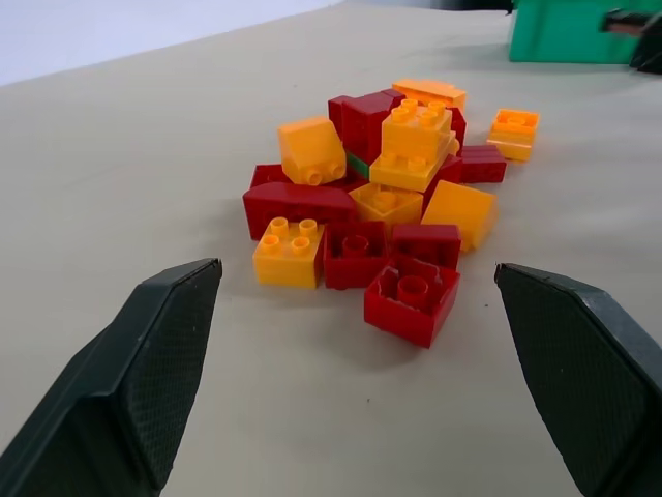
In the actual world, point (371, 110) is how far from point (385, 398) in inches? Tell me briefly.
Answer:
About 5.7 in, straight-line.
In the actual world, point (297, 217) is how far from point (384, 401) in inches? Tell me briefly.
Answer:
About 4.1 in, straight-line.
In the actual world, point (183, 371) is how far from point (623, 455) in inches? Tell me briefly.
Answer:
About 2.9 in, straight-line.
Point (384, 401) closer than point (298, 238)? (yes/no)
Answer:
Yes.
In this image, which is closer: point (385, 398) or point (623, 455)? Tell me briefly.
Answer:
Going with point (623, 455).
Please verify whether the lens is less than 6 in from point (297, 217). (yes/no)
Answer:
No.
Farther one, point (183, 371) or point (371, 110)? Answer in a sentence.
Answer:
The more distant is point (371, 110).
